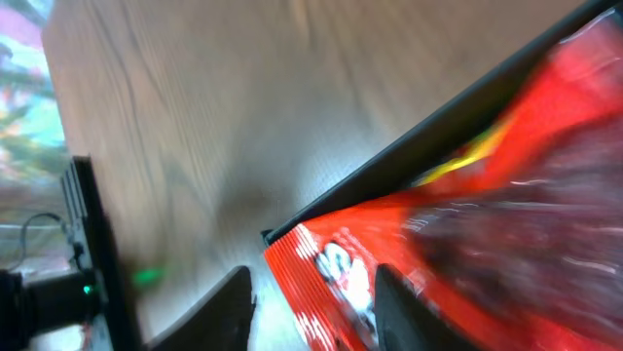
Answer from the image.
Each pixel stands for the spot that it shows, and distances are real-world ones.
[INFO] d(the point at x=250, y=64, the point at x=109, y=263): 335 mm
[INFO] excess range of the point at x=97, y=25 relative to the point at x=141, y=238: 92 mm
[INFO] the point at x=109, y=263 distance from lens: 423 mm
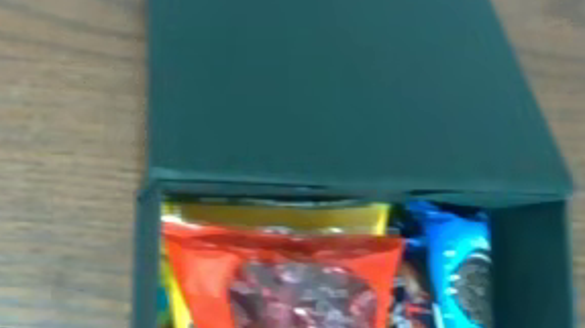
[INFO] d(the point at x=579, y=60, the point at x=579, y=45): 10 mm
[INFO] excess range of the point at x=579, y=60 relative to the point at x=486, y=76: 84 mm
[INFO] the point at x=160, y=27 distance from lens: 325 mm
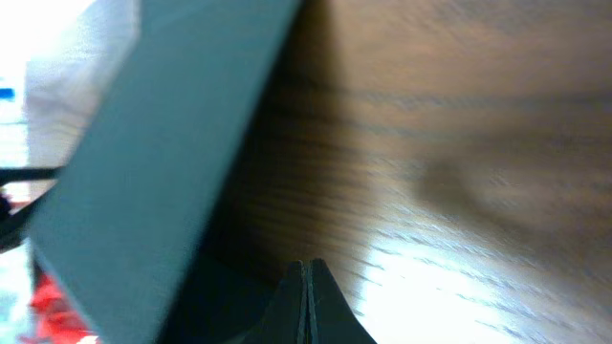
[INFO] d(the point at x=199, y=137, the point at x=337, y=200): 65 mm
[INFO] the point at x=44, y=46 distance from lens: 531 mm
